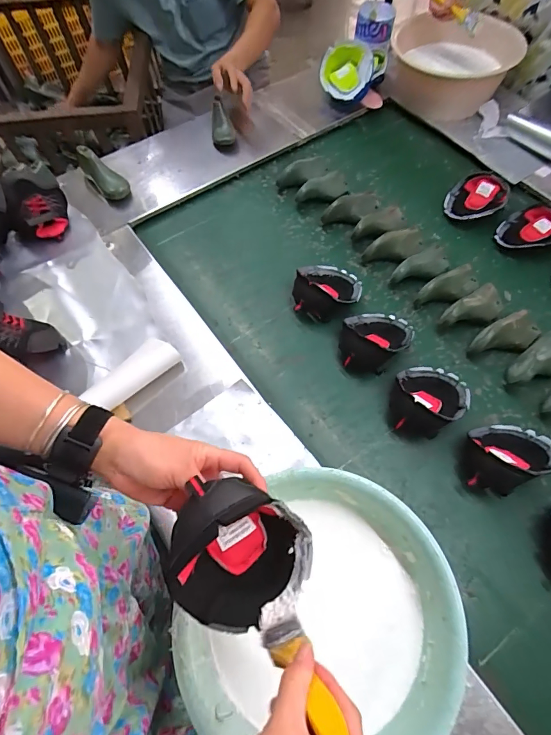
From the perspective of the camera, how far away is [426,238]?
2.861ft

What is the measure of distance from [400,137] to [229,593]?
1097 millimetres

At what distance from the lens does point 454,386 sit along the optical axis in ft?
2.256

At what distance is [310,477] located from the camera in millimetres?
508

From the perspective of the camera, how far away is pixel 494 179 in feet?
2.862

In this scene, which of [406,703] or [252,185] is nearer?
[406,703]

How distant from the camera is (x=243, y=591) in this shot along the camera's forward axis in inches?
14.35

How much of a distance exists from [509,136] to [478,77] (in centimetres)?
15.5

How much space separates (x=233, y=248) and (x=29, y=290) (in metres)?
0.414

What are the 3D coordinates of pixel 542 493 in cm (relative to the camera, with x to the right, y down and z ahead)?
(41.3, 19.5, 62.4)

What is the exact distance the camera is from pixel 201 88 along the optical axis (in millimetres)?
1156

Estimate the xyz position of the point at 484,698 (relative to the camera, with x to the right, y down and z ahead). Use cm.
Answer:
(25.9, 41.1, 50.1)

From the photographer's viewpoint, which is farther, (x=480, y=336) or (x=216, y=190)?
(x=216, y=190)

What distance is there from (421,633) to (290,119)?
3.667 feet

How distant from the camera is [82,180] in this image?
92.3 cm

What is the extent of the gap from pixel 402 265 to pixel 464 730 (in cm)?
70.7

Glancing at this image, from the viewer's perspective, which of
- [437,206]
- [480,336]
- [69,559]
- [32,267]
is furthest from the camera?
[437,206]

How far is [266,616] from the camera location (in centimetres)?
36.5

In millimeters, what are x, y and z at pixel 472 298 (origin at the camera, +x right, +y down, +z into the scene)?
(368, -129, 754)

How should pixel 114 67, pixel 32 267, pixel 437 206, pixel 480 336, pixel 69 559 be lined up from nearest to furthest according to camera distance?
pixel 69 559 → pixel 480 336 → pixel 32 267 → pixel 437 206 → pixel 114 67

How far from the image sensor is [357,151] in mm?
1034

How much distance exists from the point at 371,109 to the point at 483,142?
0.973 ft
